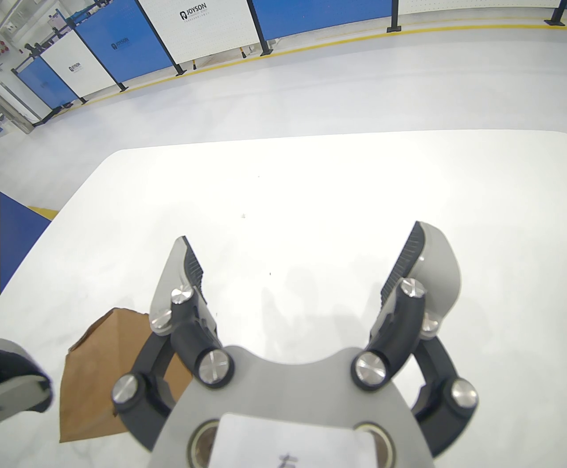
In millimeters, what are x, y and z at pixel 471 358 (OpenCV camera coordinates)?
(152, 115, 176)

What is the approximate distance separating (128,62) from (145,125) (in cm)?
204.0

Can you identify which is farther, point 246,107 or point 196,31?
point 196,31

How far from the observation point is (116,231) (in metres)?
0.38

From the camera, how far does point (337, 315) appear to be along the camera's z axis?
0.721 ft

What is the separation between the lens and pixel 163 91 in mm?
2985

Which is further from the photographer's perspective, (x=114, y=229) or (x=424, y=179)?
(x=114, y=229)

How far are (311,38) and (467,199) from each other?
3293 millimetres

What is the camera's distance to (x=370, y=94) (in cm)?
162.8

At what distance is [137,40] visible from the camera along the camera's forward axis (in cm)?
291.6

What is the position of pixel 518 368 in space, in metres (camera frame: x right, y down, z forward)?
(0.186, 0.119, 0.164)

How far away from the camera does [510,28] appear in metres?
1.70

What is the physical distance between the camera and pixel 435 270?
2.98 inches

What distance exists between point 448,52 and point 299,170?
229.9 cm

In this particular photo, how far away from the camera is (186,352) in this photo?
70 millimetres

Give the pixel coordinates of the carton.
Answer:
[98, 368]

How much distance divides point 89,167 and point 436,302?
332.1cm

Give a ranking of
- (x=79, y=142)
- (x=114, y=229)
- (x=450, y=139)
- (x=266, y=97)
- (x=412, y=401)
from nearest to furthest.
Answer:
1. (x=412, y=401)
2. (x=450, y=139)
3. (x=114, y=229)
4. (x=266, y=97)
5. (x=79, y=142)
